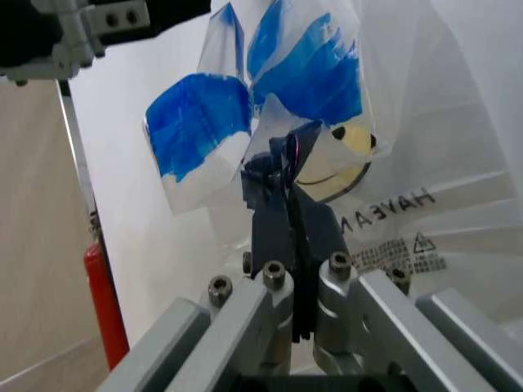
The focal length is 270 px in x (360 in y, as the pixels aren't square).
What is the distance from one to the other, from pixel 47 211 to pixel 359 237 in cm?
206.6

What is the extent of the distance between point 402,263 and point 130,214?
0.646 m

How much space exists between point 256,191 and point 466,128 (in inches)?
8.61

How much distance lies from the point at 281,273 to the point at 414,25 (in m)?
0.260

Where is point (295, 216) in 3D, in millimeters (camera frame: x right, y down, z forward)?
(17, 7, 122)

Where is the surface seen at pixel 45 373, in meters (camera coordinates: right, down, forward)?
(-1.215, 0.760, 1.505)

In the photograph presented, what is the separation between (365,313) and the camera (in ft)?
0.253

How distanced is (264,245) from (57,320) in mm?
2153

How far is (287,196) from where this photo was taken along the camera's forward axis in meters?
0.134

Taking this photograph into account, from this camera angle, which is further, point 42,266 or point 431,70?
point 42,266

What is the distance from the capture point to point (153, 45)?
1.731 feet

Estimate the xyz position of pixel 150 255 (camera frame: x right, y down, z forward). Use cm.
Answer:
(-26.9, 11.0, 66.5)

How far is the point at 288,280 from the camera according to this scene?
0.089 metres

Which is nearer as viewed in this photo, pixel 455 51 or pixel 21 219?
pixel 455 51

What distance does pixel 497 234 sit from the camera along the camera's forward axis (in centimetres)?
23.6

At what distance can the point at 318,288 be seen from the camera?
0.301 ft

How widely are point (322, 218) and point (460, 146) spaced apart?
0.208m

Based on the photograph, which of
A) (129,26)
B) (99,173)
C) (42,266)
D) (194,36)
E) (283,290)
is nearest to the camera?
(283,290)

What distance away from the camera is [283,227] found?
0.367 ft

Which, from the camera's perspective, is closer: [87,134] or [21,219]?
[87,134]

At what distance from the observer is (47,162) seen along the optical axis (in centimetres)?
175.9

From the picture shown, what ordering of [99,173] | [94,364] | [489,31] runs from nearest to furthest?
[489,31], [99,173], [94,364]

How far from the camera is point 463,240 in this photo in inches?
9.96
